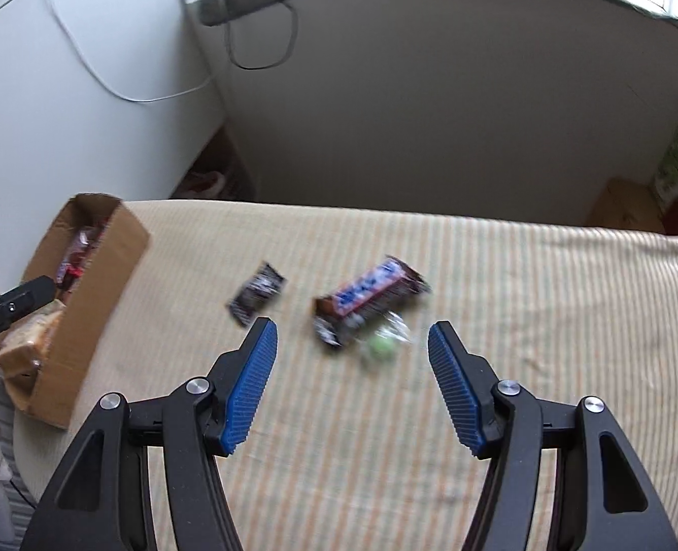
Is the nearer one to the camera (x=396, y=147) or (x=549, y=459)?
(x=549, y=459)

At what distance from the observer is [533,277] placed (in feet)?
0.672

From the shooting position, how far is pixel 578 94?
0.370m

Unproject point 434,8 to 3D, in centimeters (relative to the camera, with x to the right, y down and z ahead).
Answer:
(15.0, -41.8, 33.9)

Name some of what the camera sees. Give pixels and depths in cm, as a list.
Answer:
- bar (372,292): 20.7 cm

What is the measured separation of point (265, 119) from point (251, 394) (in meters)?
0.678

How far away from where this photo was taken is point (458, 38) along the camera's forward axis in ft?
1.223

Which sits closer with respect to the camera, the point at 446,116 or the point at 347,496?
the point at 347,496

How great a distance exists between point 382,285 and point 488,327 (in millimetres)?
81

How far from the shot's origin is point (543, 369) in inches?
6.81

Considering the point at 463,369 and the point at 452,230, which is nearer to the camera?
the point at 463,369

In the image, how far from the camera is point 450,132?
0.544 m

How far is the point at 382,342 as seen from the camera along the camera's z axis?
20.4 centimetres

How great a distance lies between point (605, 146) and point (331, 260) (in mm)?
650

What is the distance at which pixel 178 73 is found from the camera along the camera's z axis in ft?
1.521

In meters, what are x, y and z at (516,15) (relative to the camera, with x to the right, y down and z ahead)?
(0.283, -0.402, 0.299)

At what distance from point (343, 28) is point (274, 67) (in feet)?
0.550

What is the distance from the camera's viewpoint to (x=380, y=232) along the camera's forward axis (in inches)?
9.94
